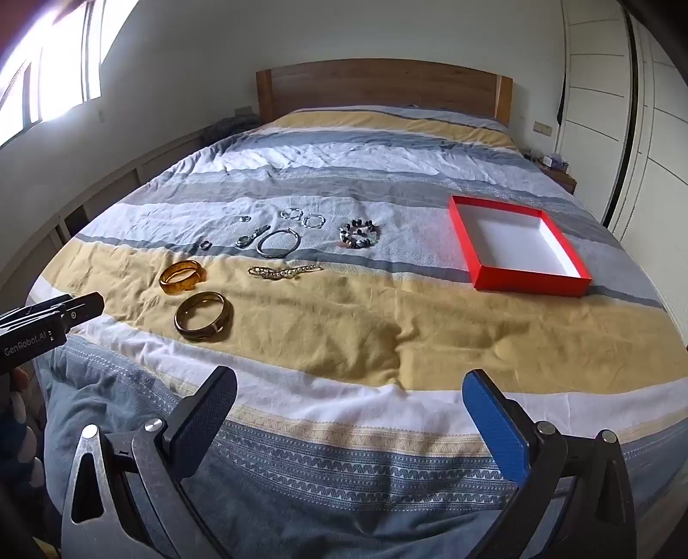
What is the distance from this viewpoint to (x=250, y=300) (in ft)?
1.002

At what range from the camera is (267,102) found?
158.1 cm

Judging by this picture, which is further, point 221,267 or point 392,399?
point 221,267

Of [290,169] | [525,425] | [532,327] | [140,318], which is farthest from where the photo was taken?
[290,169]

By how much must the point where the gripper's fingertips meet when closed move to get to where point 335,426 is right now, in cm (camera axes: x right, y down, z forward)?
(-1.3, 7.2, 6.7)

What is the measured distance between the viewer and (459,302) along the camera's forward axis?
0.988 ft

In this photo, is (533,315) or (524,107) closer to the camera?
(533,315)

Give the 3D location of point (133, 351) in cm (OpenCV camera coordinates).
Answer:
(-27.7, 7.4, 24.9)

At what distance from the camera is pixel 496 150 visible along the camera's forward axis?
1054mm

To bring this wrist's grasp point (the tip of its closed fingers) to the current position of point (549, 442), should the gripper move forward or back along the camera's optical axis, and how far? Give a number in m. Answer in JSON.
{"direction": "back", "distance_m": 0.078}

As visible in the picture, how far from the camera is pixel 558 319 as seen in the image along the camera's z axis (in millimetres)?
271

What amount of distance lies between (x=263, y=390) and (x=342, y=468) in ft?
0.334

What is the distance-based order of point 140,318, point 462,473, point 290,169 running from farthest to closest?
1. point 290,169
2. point 140,318
3. point 462,473

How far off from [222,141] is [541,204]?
144.4 cm

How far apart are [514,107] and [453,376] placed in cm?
210.7

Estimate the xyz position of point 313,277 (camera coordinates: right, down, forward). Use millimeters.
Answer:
(-47, -19, 336)

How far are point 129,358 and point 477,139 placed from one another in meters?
1.625

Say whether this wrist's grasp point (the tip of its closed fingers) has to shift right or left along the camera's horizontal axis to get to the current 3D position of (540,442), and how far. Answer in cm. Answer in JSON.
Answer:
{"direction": "right", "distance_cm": 5.4}

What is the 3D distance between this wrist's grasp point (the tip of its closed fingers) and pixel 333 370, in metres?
0.119

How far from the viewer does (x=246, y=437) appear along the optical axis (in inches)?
7.35

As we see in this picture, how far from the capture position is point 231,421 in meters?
0.194

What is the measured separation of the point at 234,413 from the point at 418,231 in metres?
0.369

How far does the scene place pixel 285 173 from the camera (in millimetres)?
667

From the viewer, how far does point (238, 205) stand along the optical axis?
513 millimetres

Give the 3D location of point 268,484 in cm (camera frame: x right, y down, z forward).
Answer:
(-6.4, 15.0, 16.1)

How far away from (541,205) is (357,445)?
28.32 inches

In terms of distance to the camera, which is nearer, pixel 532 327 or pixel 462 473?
pixel 462 473
